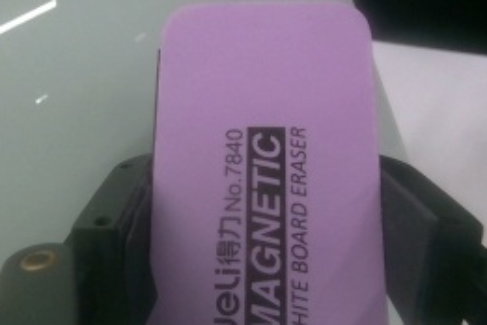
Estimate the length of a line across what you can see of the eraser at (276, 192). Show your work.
Physical size ≈ 4.8 cm
Opposite edges: (153, 192), (379, 192)
Size in the image = 379 − 153 = 226 px
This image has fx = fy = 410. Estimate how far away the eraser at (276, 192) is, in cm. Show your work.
Depth = focal length × physical size / size in the image = 410 × 4.8 / 226 = 8.7 cm
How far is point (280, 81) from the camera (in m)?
0.087
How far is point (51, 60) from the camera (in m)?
0.143
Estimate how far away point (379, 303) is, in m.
0.082
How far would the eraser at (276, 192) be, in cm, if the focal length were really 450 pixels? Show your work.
Depth = focal length × physical size / size in the image = 450 × 4.8 / 226 = 9.6 cm
